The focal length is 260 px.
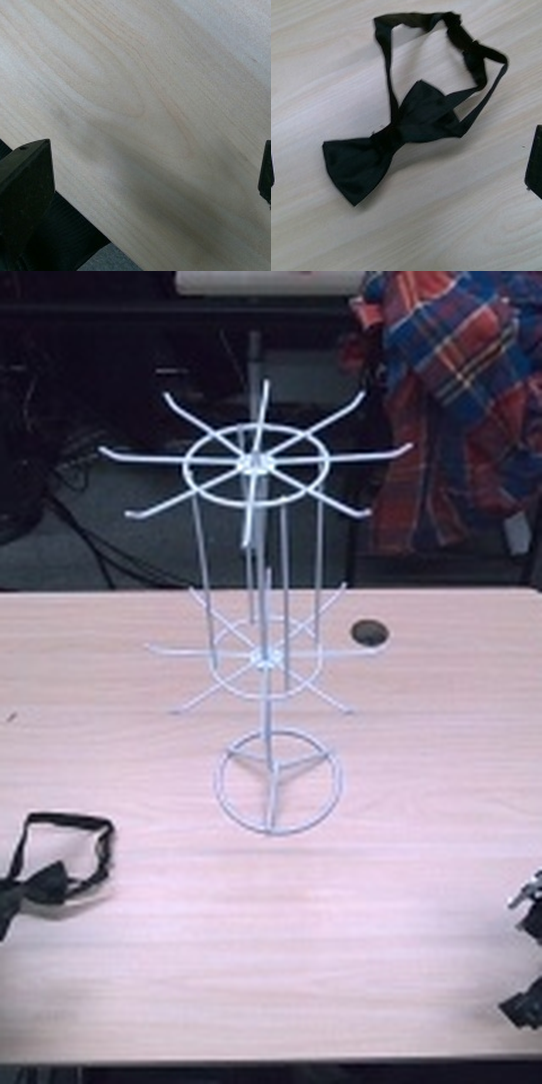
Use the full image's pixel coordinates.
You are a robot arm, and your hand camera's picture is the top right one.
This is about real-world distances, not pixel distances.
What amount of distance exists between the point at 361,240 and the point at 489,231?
0.086m

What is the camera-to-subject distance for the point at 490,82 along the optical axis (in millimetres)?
205

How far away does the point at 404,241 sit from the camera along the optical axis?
17.6 cm

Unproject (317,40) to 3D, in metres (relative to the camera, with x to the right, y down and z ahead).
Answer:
(-0.076, -0.081, 0.214)

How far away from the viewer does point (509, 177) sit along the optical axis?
0.188m

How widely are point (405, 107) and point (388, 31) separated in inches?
2.72

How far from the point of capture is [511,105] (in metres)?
0.201

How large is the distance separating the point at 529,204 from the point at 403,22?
16.5 centimetres

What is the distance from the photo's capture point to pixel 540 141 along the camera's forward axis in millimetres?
89

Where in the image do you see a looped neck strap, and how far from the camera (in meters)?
(393, 108), 0.196 meters

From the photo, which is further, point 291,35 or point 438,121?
point 291,35

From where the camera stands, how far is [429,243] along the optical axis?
17.6cm

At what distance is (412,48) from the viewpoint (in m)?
0.212

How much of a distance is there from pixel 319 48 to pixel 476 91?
0.132 metres

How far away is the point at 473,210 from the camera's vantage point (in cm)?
18.2

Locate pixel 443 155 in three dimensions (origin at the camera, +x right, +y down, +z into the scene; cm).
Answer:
(2.6, 1.4, 19.1)
